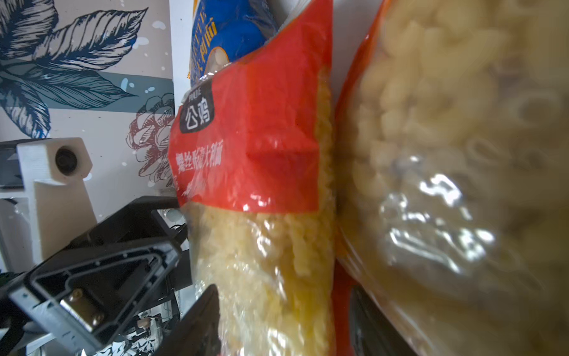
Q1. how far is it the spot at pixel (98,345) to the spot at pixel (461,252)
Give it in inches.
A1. 8.4 in

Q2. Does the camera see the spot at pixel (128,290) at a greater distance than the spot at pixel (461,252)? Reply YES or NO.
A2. YES

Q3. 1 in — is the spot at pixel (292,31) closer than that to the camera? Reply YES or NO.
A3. NO

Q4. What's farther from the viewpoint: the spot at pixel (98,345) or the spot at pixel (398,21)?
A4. The spot at pixel (98,345)

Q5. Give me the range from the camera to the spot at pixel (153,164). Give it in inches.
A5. 24.0 in

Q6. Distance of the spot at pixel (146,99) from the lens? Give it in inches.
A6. 21.6 in

